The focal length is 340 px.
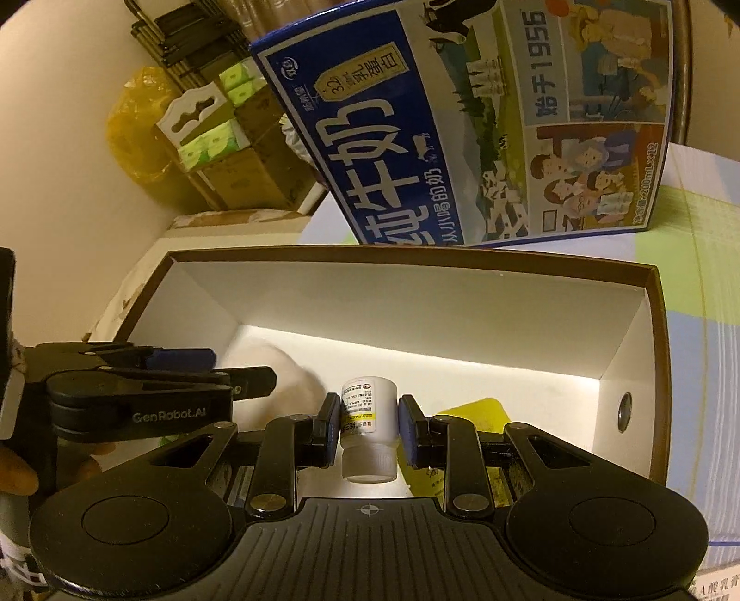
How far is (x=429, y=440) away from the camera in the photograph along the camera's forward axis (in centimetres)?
9.7

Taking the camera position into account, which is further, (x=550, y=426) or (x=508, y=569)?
(x=550, y=426)

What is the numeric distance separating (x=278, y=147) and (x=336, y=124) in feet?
2.916

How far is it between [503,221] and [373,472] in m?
0.231

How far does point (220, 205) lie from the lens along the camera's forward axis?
116.3 centimetres

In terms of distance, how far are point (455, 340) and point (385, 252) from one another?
84 millimetres

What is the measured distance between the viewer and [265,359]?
1.018 ft

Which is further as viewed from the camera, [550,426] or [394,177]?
[394,177]

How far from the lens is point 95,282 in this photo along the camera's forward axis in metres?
1.143

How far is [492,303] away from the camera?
173 mm

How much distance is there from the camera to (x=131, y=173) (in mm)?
1098

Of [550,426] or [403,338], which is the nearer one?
[550,426]

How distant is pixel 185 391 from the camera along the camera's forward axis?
128 millimetres

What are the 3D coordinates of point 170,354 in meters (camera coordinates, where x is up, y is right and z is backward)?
(-0.024, -0.137, -0.210)

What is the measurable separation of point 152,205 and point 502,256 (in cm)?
160.6

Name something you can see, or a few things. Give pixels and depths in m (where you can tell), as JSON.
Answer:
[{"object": "cloth", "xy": [287, 379]}, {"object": "yellow pouch", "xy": [467, 412]}, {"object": "white pill bottle", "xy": [369, 416], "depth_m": 0.123}]

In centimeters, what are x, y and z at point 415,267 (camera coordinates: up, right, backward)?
(2.6, 2.3, -17.1)

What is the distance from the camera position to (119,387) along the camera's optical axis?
11.3cm
